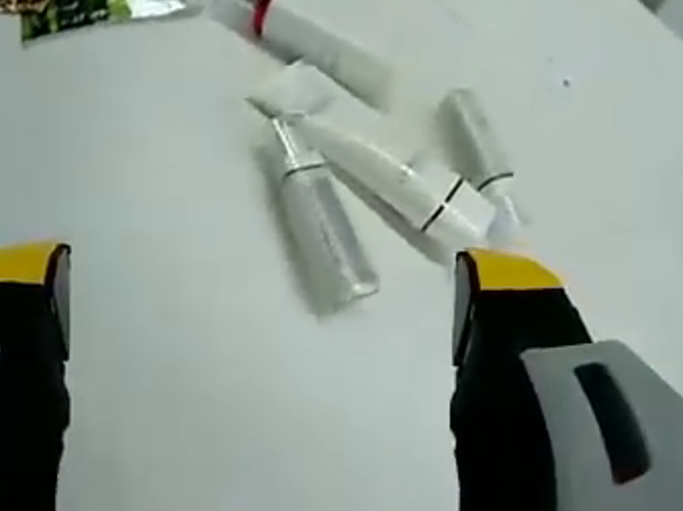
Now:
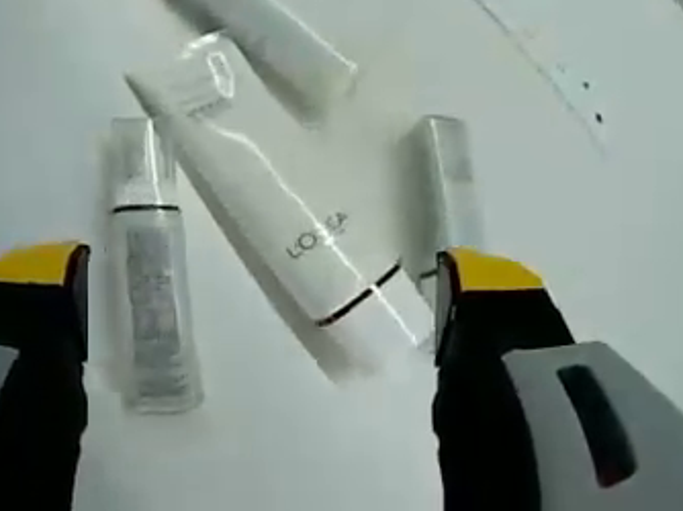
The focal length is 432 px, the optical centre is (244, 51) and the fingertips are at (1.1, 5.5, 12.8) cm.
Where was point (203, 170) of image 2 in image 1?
[323, 147]
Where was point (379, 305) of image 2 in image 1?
[451, 214]
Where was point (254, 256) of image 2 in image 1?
[370, 194]
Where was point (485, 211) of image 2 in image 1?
[504, 145]
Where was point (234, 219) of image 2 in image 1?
[351, 174]
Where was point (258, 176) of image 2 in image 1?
[359, 145]
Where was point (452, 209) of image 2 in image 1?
[483, 145]
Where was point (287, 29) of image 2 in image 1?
[352, 51]
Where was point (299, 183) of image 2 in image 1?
[385, 145]
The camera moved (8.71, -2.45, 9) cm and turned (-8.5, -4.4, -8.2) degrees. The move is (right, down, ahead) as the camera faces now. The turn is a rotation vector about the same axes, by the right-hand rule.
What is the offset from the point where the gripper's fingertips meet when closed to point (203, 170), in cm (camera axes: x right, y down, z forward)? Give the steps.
In image 1: (323, 147)
Lens distortion: small
Corrected for the turn = (323, 147) rotated by (8.5, 4.4, 8.2) degrees = (346, 95)
Parallax in x = 346 − 203 = 143 px
Pixels from centre = 346 − 244 = 102 px
Depth = (focal length × move right − pixels from centre × move ahead) ÷ parallax = (432 × 8.71 − 102 × 9) ÷ 143 = (3762.72 − 918) ÷ 143 = 2844.72 ÷ 143 = 19.9 cm
Right of the camera = (x − centre x) × depth ÷ focal length = (203 − 244) × 19.9 ÷ 432 = -1.9 cm
Down from the camera = (y − centre y) × depth ÷ focal length = (170 − 51) × 19.9 ÷ 432 = 5.5 cm
Offset = (right, down, depth) − fingertips = (-1.9, 5.5, 19.9) − (1.1, 5.5, 12.8) = (-3.0, 0.0, 7.1) cm
Would the fingertips close on that exact spot? no
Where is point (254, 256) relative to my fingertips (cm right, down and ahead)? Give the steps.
In image 1: (370, 194)
Lens distortion: too large to triangulate
Depth by eye ≈ 18.2 cm
Right of the camera ≈ 0.5 cm
Down from the camera ≈ 9.4 cm
Offset = (right, down, depth) − fingertips = (0.5, 9.4, 18.2) − (1.1, 5.5, 12.8) = (-0.6, 3.9, 5.4) cm
Would the fingertips close on that exact spot? no
